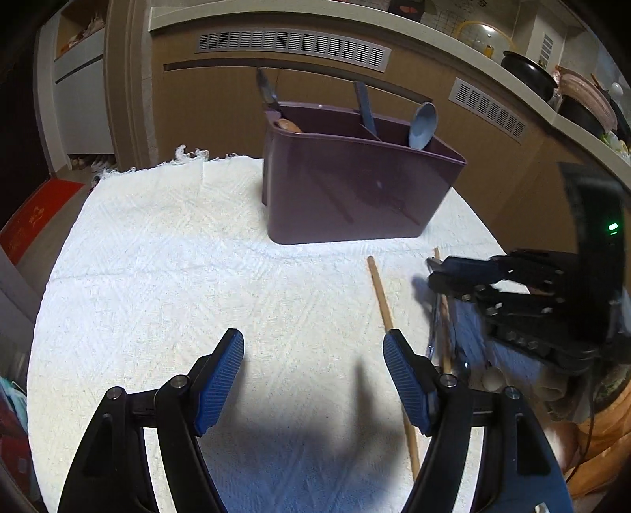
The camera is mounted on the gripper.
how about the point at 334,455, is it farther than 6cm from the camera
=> yes
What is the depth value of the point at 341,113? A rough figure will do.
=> 20cm
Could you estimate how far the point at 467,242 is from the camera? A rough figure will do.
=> 28cm
